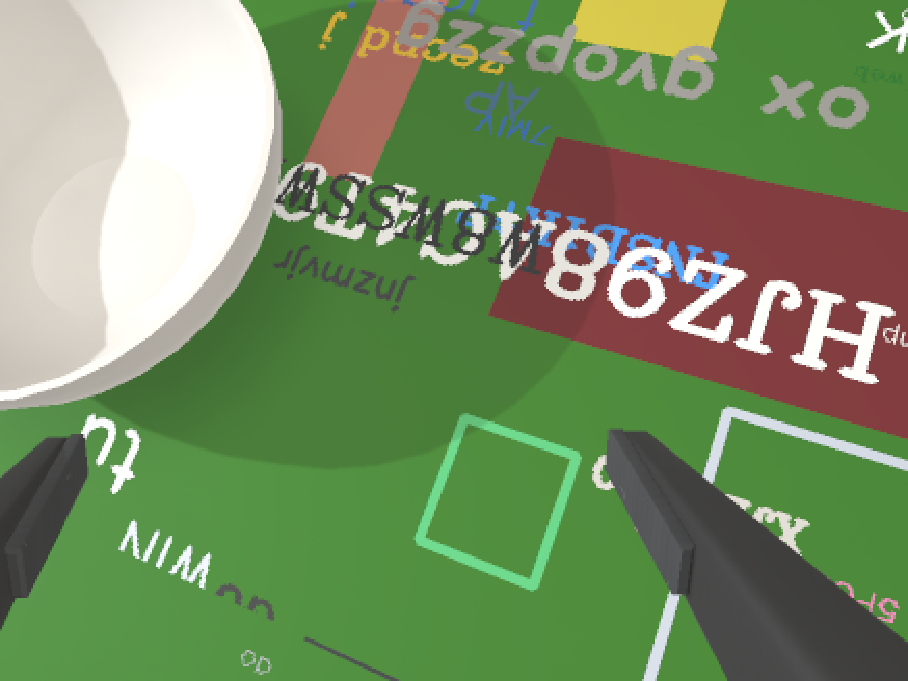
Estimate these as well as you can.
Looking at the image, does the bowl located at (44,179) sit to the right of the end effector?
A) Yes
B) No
B
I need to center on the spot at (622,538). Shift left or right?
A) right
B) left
A
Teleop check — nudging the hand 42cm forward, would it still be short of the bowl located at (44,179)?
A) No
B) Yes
A
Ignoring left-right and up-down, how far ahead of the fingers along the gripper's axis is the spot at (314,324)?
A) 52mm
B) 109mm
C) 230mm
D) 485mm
C
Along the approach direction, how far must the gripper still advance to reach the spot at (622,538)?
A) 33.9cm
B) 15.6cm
B
